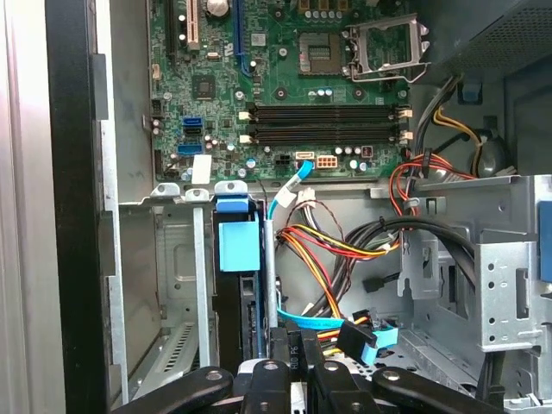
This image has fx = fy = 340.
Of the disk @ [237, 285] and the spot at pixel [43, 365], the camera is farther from the spot at pixel [43, 365].
